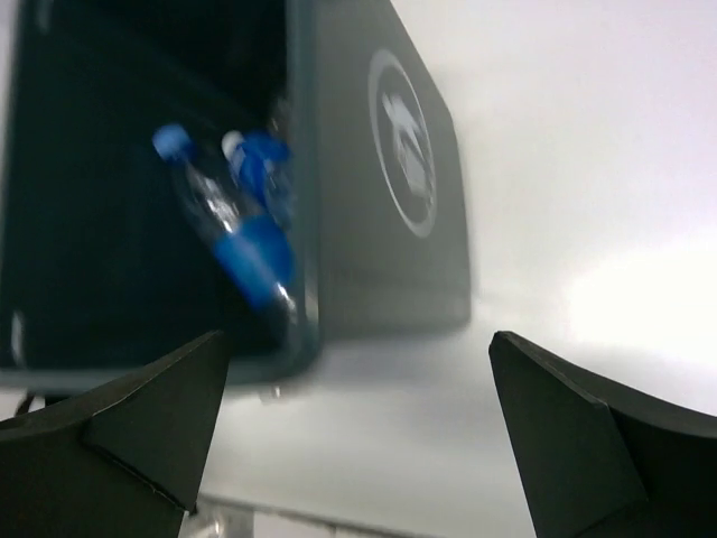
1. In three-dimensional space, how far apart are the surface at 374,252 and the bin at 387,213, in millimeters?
35 millimeters
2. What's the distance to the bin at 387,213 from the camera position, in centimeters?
26.5 centimeters
